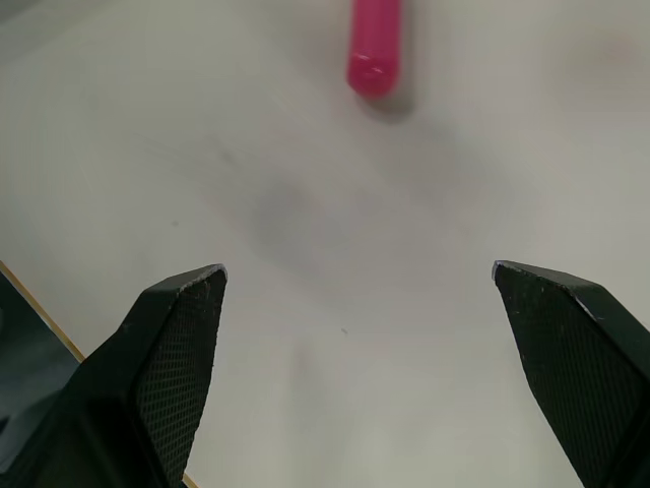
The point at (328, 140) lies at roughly 146 mm from the camera.
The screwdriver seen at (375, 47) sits 139 mm from the camera.
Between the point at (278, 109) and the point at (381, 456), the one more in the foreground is the point at (381, 456).
